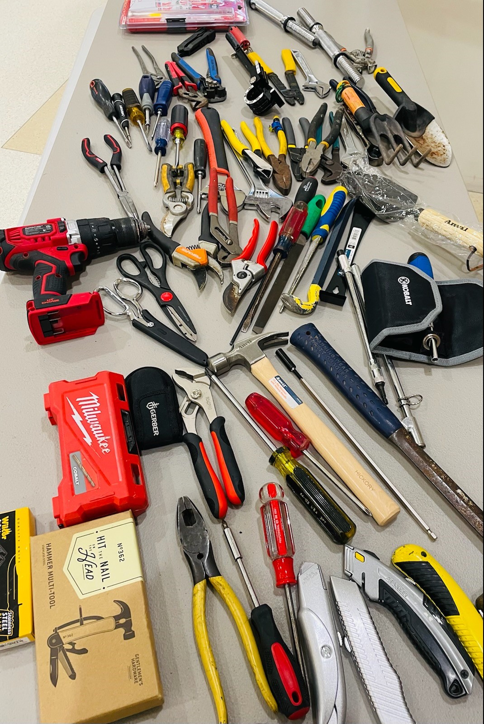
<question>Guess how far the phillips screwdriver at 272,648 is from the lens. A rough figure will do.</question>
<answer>22 in</answer>
